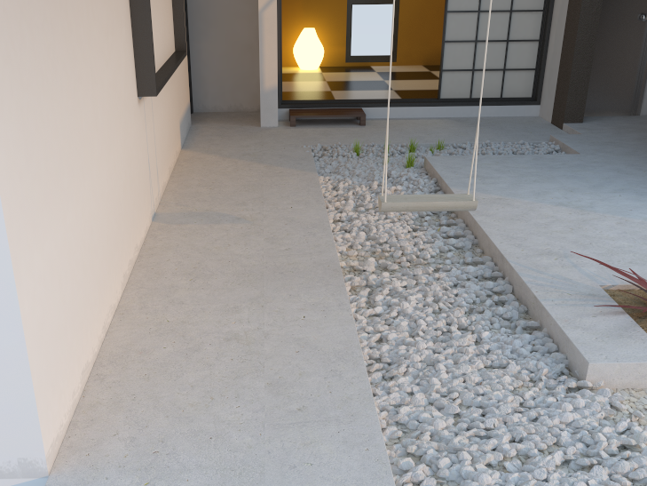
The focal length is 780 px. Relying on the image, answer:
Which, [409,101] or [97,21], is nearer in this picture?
[97,21]

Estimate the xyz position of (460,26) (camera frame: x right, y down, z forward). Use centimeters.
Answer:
(127, -201, 780)

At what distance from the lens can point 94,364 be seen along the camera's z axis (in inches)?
120

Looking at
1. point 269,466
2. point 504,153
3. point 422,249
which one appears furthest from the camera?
point 504,153

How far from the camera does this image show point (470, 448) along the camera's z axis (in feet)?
8.42

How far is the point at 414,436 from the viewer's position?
266cm

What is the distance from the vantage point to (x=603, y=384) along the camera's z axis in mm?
3024

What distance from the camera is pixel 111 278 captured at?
3.47m

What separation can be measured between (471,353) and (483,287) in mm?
731

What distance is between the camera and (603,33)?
7566 mm

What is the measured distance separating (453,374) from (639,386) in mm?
707

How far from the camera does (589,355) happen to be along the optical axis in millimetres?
3055

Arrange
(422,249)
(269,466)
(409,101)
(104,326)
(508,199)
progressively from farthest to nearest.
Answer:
(409,101), (508,199), (422,249), (104,326), (269,466)

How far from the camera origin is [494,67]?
26.1 feet

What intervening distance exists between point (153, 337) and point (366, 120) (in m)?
4.92

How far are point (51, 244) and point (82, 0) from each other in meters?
1.14

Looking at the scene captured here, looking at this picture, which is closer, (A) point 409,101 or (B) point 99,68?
(B) point 99,68

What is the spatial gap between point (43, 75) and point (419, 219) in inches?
116

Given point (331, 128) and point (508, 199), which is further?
point (331, 128)

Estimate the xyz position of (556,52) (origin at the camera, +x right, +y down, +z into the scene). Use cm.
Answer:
(212, -171, 761)

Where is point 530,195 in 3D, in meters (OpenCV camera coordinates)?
(1.31, -0.29, 5.15)

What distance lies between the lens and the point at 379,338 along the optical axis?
342cm

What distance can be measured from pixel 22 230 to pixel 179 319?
1306 millimetres
